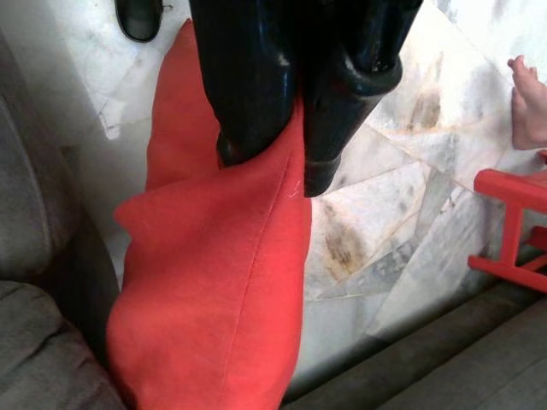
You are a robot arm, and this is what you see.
Give me the range from the camera to point column 437, row 123. Round it. Say it as you would aloud.
Answer: Eighty-eight centimetres
i need the depth for point column 59, row 189
Round it. Say it as you would aloud.
Answer: Twenty-nine centimetres
Please determine whether point column 91, row 92 is closer to the camera than point column 391, row 162. True or false?
Answer: True
Of point column 476, row 54 and point column 243, row 210, which lies nearer to the camera?
Answer: Point column 243, row 210
From the camera's point of view, is point column 515, row 45 more than 40 centimetres away? True or false?
Answer: True
I need the actual distance from point column 515, row 45 to point column 91, row 92, not the on-screen one. Round it. Say it as you would aloud.
Answer: One hundred six centimetres
Please give distance of point column 59, row 189 from point column 391, row 162. Round it. Say it as you would aloud.
Answer: Seventy-five centimetres
